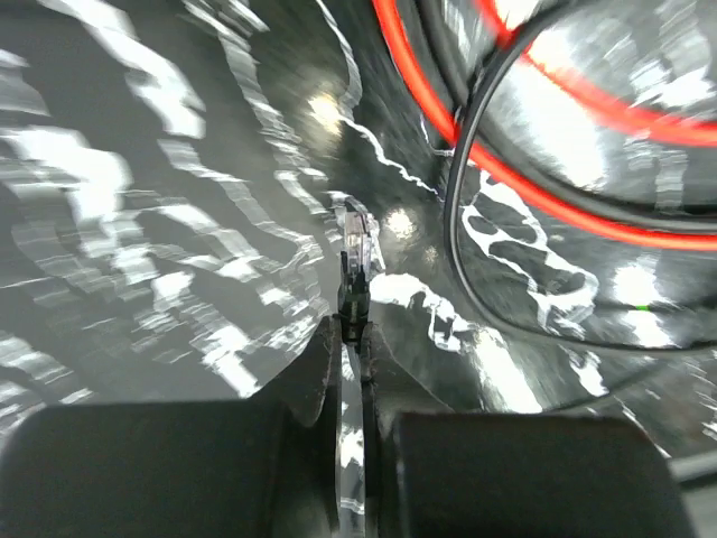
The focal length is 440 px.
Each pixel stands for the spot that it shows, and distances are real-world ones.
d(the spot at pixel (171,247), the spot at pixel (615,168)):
18.3 centimeters.
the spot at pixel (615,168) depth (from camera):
16.0 centimeters.
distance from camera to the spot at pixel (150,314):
21.5 centimeters.
